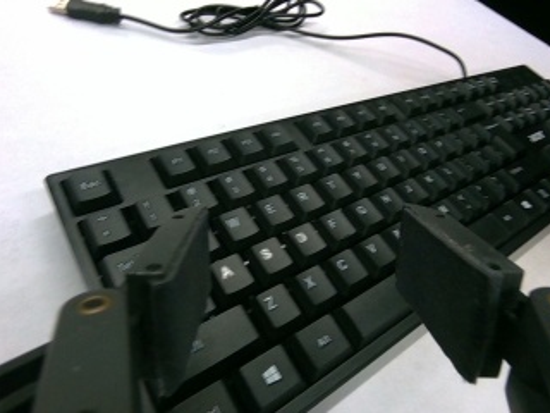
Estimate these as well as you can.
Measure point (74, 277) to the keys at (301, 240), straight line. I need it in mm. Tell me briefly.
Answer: The direct distance between point (74, 277) and the keys at (301, 240) works out to 94 mm.
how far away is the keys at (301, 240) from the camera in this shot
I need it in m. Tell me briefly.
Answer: The keys at (301, 240) has a depth from the camera of 0.162 m.
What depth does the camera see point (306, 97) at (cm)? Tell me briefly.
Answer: Point (306, 97) sits 27.1 cm from the camera.
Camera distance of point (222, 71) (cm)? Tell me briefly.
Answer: Looking through the camera, point (222, 71) is about 26.4 cm away.
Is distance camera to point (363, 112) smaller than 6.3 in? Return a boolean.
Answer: false
